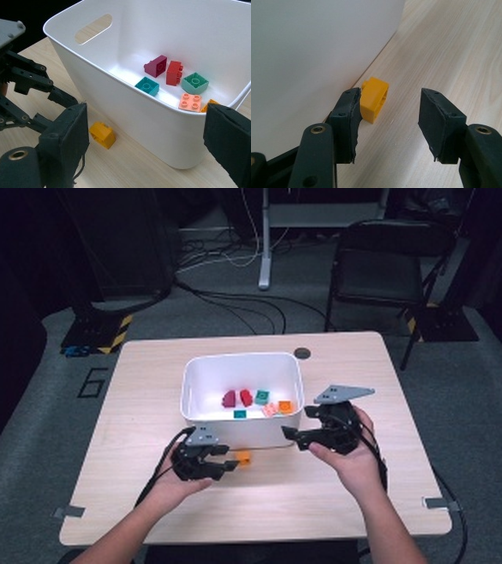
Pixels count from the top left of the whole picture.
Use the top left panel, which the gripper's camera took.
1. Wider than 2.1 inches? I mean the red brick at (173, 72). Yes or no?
no
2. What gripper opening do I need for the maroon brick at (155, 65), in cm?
4.1 centimeters
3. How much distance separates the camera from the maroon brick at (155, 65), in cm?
33.6 centimeters
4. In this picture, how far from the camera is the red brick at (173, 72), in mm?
320 millimeters
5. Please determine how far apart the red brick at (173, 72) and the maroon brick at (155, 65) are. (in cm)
3.7 centimeters
